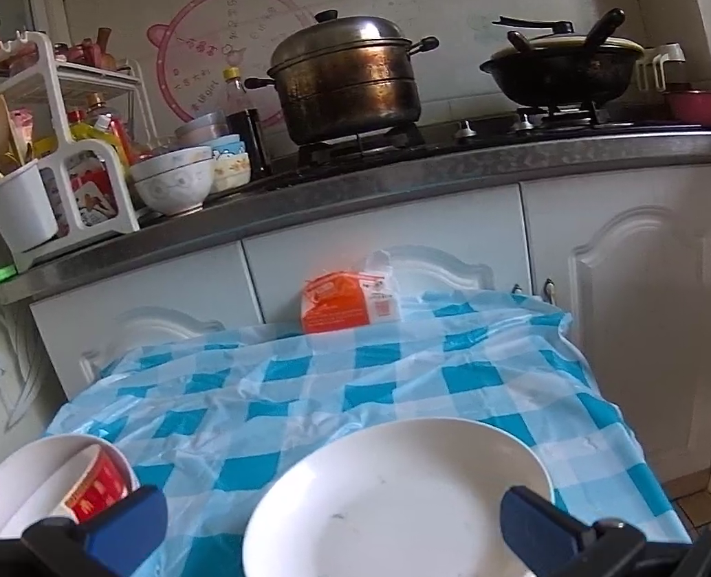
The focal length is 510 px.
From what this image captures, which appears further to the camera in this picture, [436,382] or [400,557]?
[436,382]

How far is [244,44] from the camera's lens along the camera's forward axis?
45.04 inches

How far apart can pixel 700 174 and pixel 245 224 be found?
730 mm

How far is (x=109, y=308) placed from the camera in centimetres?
76.2

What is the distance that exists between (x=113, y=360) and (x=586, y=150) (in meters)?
0.810

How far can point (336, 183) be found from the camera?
69.0 centimetres

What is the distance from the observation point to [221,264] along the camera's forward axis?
0.745 meters

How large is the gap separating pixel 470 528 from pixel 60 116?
2.541 feet

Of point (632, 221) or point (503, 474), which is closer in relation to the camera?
point (503, 474)

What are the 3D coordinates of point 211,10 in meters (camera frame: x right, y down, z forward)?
(-0.345, -0.711, 1.116)

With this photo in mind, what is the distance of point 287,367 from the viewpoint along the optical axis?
62.8 cm

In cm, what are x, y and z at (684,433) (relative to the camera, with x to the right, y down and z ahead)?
(66.0, 26.0, 83.9)

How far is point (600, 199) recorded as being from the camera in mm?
717

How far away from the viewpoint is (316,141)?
2.949 ft

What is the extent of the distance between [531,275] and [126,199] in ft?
2.034

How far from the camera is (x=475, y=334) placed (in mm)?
611

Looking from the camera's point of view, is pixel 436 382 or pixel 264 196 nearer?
pixel 436 382

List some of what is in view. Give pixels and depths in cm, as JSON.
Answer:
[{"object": "white plate", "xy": [395, 528], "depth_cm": 29.1}]
